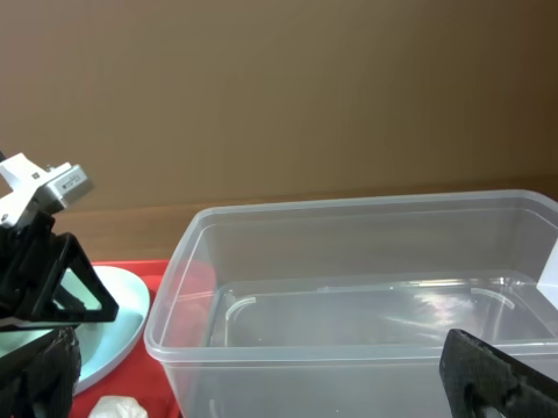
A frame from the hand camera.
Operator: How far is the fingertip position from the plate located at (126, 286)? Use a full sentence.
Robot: The separation between the fingertips and the plate located at (126, 286) measures 13.3 in.
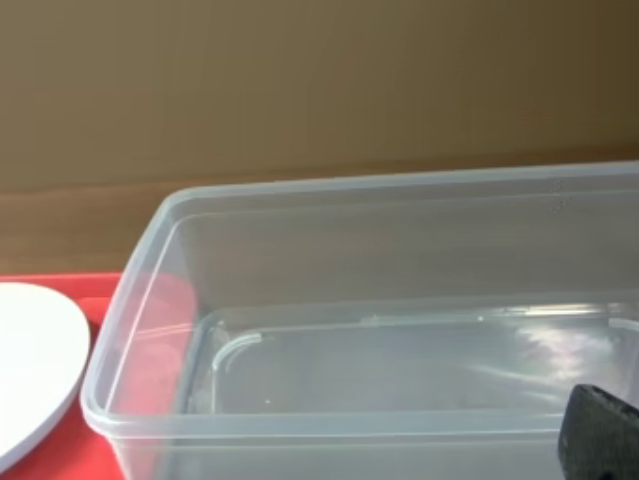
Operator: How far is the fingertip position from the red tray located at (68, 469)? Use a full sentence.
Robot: The separation between the fingertips and the red tray located at (68, 469) measures 10.4 in.
